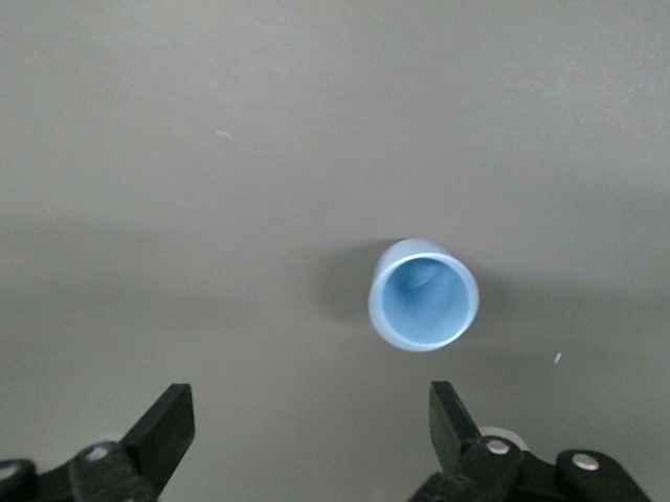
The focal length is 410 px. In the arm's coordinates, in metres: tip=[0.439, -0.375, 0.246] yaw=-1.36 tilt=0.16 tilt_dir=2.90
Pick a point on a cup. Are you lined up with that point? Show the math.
Cup: at (424, 293)
Where the gripper would land: (345, 258)
Gap right in the image ~ 0.076 m
Gap up in the image ~ -0.030 m
Image right, in the arm's axes = (cos(yaw), sin(yaw)) = (cos(-1.36), sin(-1.36)) = (0.209, -0.978)
Image up, in the arm's axes = (-sin(yaw), cos(yaw)) = (0.978, 0.209)
Move = gap right * image right + gap up * image up = 0.076 * (0.209, -0.978) + (-0.030) * (0.978, 0.209) = (-0.013, -0.081) m
New position = tip + move = (0.439, -0.375) + (-0.013, -0.081) = (0.426, -0.456) m
Length of the move = sqrt((-0.013)**2 + (-0.081)**2) = 0.082 m
Lined up (within 0.02 m)? 0.082 >= 0.02, so no
